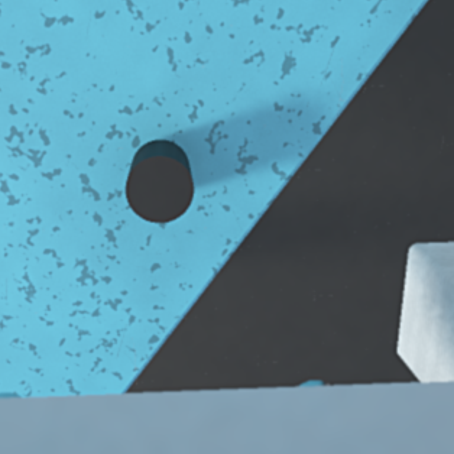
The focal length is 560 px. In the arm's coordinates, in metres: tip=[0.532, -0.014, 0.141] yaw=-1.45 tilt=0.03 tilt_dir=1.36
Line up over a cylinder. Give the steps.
Cylinder: at (159, 182)
Going straight down, the gripper lands at: (161, 177)
Gap right in the image ≈ -0.001 m
Gap up in the image ≈ -0.002 m
Image right, in the arm's axes = (cos(yaw), sin(yaw)) = (cos(-1.45), sin(-1.45)) = (0.121, -0.993)
Image up, in the arm's axes = (-sin(yaw), cos(yaw)) = (0.993, 0.121)
Move = gap right · image right + gap up · image up = -0.001 · (0.121, -0.993) + (-0.002) · (0.993, 0.121) = (-0.002, 0.001) m
Goal = tip + move = (0.532, -0.014) + (-0.002, 0.001) = (0.530, -0.013) m
Distance to move = √((-0.002)² + 0.001²) = 0.002 m
Lined up to begin with (within 0.02 m)? 0.002 < 0.02, so yes
